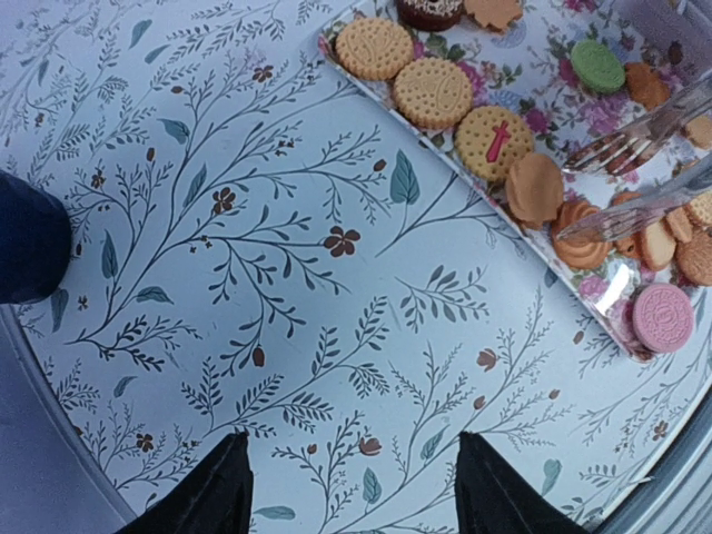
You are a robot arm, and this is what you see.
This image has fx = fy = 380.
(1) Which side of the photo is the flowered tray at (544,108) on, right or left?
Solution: Right
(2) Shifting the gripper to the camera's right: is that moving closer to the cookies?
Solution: Yes
